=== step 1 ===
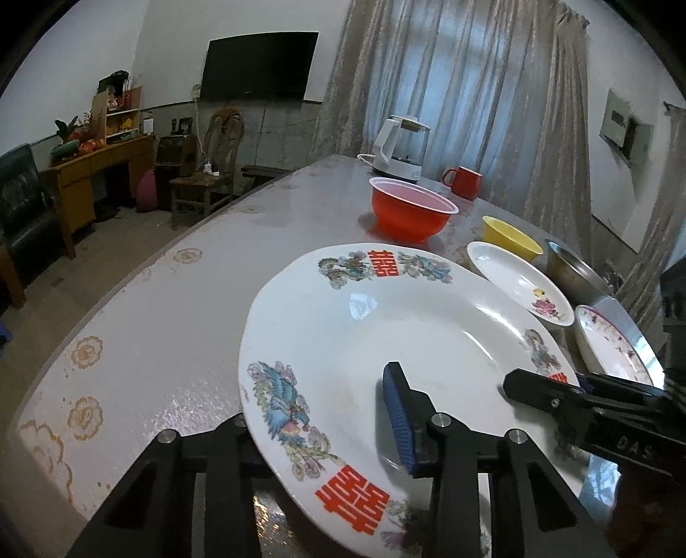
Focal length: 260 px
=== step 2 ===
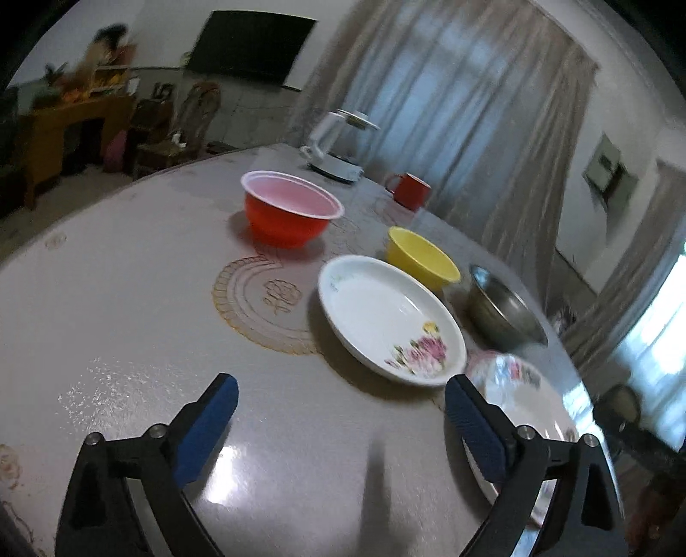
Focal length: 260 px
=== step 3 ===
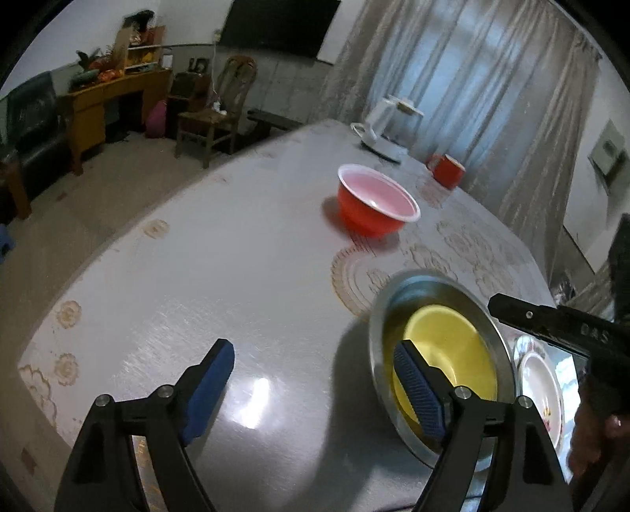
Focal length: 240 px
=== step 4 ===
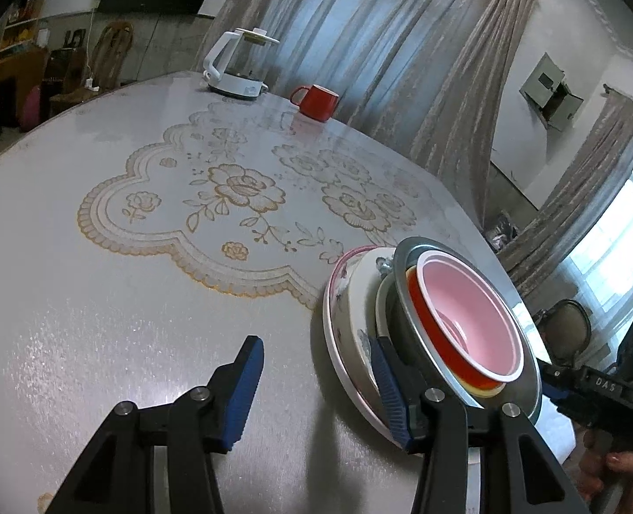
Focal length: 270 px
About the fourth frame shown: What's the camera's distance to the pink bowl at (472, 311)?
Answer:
200 millimeters
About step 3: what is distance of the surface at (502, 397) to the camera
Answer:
148 millimeters
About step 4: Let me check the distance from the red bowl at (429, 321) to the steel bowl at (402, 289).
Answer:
23 millimeters
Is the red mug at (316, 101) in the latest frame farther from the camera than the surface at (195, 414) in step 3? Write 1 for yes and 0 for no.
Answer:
1
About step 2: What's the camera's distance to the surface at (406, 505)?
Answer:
122 millimeters
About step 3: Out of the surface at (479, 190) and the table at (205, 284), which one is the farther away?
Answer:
The surface at (479, 190)
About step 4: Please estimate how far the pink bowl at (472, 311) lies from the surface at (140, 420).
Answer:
236 millimeters
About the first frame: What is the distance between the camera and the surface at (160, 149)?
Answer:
1745 millimeters
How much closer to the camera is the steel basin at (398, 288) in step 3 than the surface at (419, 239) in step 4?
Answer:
34 millimeters
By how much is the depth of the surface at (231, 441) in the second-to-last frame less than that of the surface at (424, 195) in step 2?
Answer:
559 millimeters
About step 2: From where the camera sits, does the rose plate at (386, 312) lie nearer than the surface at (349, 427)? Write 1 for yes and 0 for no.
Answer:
0
